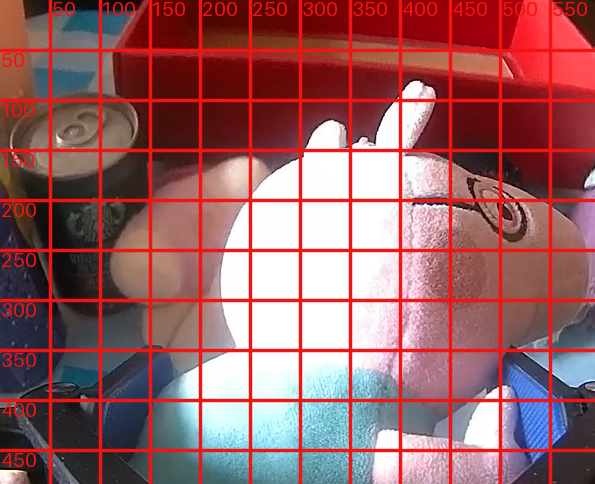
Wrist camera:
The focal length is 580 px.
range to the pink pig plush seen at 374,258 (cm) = 11
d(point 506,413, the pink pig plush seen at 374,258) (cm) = 4
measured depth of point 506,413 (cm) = 11
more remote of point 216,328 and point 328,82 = point 328,82
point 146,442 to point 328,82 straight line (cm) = 21
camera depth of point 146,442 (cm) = 10
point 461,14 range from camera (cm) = 42
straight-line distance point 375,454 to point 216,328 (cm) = 12
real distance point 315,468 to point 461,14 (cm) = 41
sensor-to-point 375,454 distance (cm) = 10
